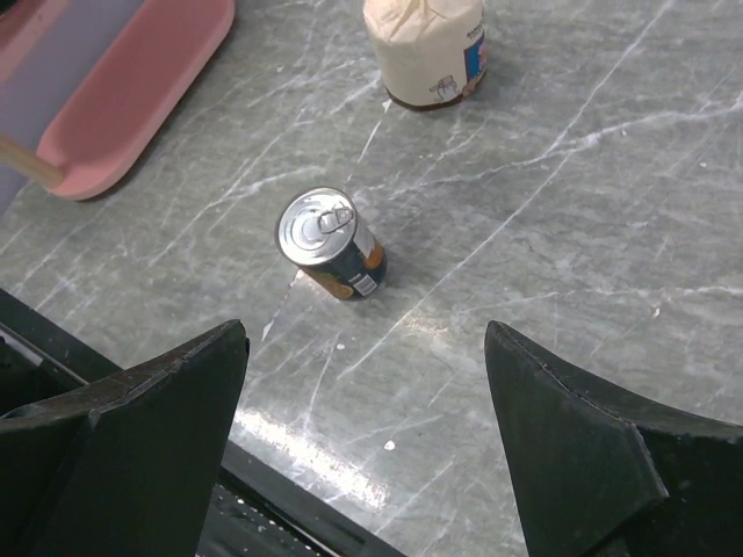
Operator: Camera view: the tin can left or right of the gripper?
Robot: Left.
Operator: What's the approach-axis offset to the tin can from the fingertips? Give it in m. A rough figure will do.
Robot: Around 0.19 meters.
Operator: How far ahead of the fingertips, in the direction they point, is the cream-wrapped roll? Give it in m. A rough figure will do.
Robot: Around 0.37 meters.
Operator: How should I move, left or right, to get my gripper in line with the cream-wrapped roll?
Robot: Right.
